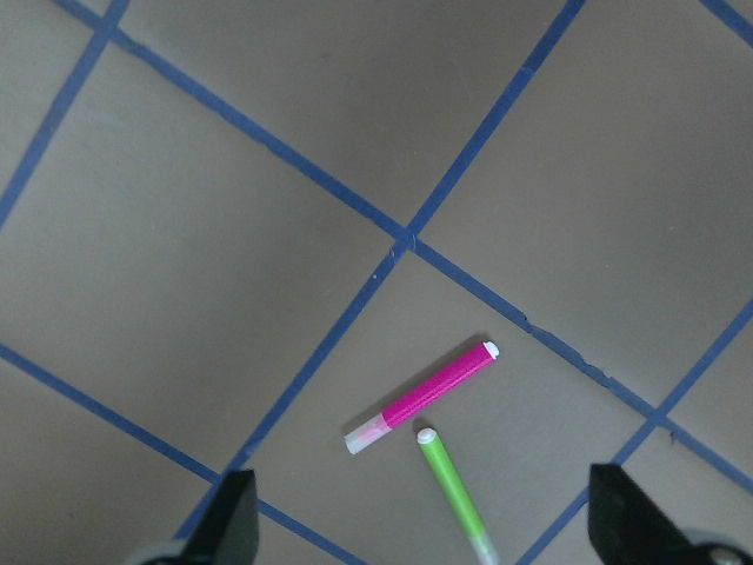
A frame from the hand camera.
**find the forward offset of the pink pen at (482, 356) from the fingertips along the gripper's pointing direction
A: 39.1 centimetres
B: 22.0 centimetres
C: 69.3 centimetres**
B

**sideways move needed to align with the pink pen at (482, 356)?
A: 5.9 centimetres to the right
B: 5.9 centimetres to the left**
A

